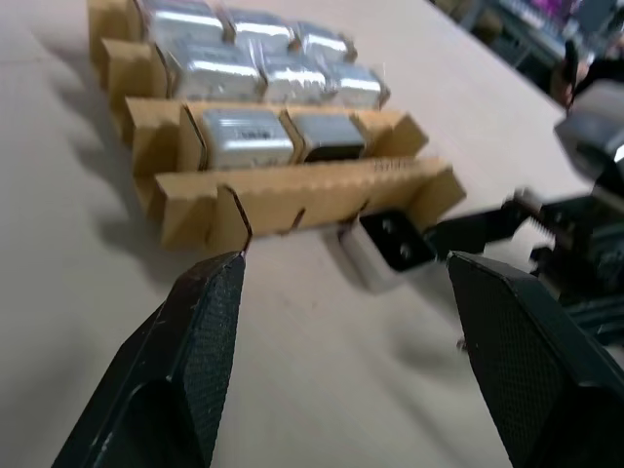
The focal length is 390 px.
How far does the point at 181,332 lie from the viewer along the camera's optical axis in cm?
6.4

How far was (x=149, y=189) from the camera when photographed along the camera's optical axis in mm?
174

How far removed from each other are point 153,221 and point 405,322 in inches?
5.32

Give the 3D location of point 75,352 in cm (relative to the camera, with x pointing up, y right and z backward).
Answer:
(-3.9, -8.0, -13.0)

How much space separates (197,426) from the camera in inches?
2.51

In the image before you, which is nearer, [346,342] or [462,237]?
[346,342]

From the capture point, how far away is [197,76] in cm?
18.0

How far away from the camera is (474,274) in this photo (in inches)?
3.58

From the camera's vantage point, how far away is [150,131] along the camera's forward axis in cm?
16.4

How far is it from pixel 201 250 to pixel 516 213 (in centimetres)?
17.5

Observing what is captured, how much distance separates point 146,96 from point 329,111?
0.098 meters

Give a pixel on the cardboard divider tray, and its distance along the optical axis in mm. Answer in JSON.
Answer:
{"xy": [292, 190], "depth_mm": 174}

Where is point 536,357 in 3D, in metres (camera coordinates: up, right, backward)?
(-0.020, 0.038, -0.065)

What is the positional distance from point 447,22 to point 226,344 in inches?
28.80

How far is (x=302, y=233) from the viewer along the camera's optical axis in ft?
0.696

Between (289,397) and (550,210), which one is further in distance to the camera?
(550,210)

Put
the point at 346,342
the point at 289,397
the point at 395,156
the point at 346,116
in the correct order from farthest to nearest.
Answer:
1. the point at 395,156
2. the point at 346,116
3. the point at 346,342
4. the point at 289,397

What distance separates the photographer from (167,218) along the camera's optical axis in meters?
0.148
